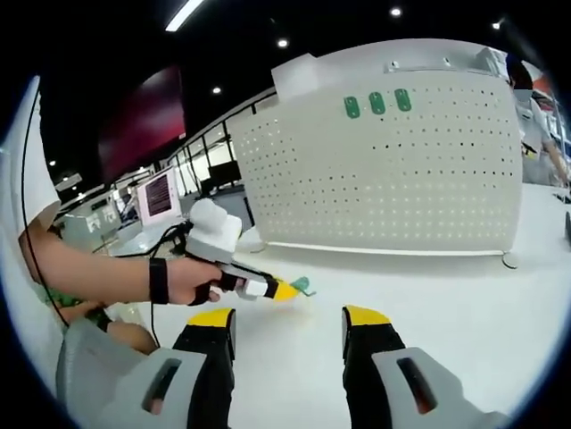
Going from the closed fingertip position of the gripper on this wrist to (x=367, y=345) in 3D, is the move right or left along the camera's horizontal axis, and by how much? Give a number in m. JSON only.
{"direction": "right", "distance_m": 0.023}

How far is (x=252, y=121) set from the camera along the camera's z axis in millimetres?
432

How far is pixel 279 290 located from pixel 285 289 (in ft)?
0.037

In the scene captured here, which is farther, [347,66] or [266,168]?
[347,66]

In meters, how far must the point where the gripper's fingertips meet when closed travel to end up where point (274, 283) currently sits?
0.140

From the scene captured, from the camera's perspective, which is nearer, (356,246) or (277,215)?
(356,246)

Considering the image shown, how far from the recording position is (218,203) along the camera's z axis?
244.5 centimetres

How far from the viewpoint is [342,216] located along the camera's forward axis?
412 millimetres

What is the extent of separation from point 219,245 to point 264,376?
0.188 m

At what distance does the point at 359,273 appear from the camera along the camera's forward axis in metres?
0.348

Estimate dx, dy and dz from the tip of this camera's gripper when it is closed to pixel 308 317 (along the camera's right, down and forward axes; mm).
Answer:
(21, 102, 151)

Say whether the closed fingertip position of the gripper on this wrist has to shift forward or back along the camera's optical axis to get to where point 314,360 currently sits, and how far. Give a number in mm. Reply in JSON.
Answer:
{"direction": "forward", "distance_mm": 71}

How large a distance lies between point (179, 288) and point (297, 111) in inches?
15.52

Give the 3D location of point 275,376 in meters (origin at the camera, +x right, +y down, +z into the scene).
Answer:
(-0.017, 0.203, 0.184)

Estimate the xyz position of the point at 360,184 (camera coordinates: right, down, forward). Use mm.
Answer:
(147, -74, 358)

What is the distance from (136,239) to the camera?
649 mm

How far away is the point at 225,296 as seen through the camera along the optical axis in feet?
1.234

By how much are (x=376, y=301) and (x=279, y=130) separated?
40.7cm

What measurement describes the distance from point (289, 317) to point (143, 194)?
90.4 centimetres

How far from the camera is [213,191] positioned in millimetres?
2698

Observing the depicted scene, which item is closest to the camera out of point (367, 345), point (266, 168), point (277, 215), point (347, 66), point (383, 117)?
point (367, 345)

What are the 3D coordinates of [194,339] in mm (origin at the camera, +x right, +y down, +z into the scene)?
(-44, 55, 67)

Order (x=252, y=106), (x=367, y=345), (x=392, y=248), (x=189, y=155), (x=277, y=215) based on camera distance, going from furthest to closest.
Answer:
(x=189, y=155) > (x=252, y=106) > (x=277, y=215) > (x=392, y=248) > (x=367, y=345)

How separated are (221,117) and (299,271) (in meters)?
4.877

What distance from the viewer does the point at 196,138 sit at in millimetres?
4774

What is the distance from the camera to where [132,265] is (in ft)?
0.559

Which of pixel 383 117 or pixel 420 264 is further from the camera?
pixel 420 264
